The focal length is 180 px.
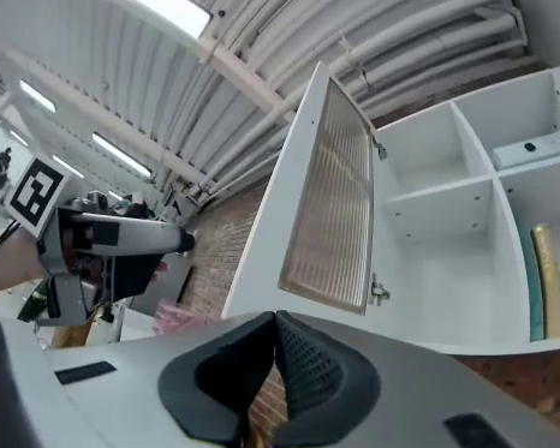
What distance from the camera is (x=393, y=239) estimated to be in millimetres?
480

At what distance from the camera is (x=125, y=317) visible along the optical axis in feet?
4.164

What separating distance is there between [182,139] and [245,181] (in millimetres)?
1264

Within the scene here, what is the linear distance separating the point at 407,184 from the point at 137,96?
3.081m

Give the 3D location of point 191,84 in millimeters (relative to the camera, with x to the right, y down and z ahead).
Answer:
(-941, -1502, 1540)

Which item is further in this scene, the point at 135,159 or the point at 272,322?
the point at 135,159

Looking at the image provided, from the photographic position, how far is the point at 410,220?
0.458 m

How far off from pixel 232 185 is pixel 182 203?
178.9 cm

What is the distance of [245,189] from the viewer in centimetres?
229.9

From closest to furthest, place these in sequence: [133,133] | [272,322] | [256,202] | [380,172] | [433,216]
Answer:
[272,322] < [433,216] < [380,172] < [256,202] < [133,133]

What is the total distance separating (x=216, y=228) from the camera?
7.863 ft

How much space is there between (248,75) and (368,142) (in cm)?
139.0

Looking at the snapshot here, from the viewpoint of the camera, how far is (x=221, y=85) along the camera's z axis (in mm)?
1509

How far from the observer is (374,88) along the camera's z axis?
2.992 ft

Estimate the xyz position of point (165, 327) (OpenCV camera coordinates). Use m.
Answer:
(-0.961, 0.877, 1.255)

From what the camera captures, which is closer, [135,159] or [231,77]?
[231,77]

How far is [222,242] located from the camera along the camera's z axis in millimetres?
2022

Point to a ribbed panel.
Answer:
(329, 208)
